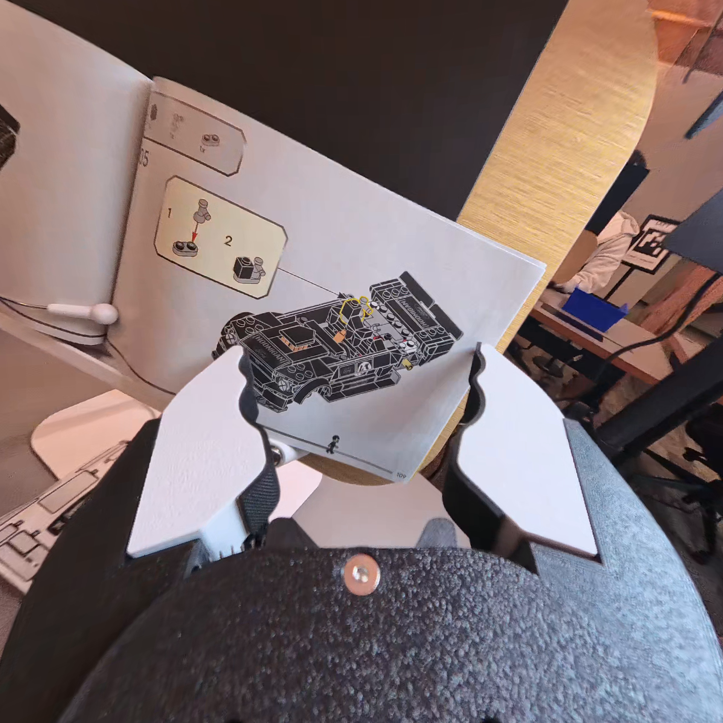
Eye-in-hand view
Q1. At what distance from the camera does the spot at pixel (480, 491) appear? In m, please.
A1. 0.066

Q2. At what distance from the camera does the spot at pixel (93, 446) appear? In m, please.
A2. 0.272

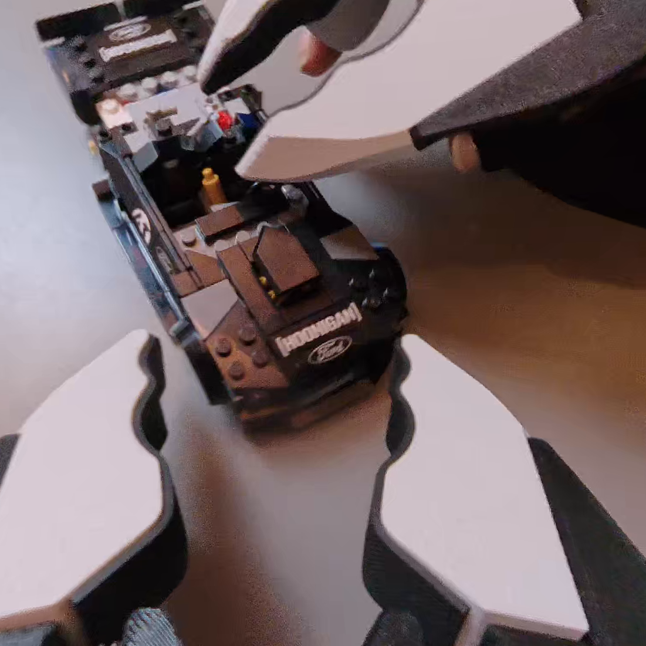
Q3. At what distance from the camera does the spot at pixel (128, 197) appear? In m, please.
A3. 0.158

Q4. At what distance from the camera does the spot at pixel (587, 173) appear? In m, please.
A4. 0.218

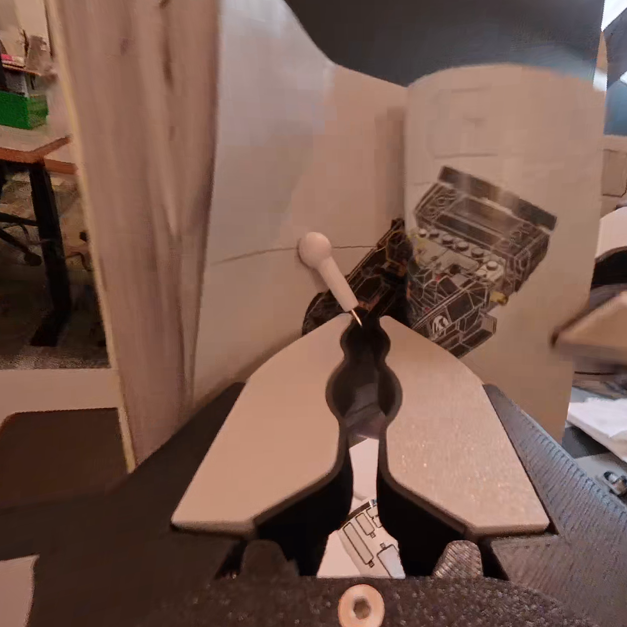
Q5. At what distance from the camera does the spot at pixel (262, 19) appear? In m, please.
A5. 0.086

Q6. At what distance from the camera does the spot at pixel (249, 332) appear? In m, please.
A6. 0.110

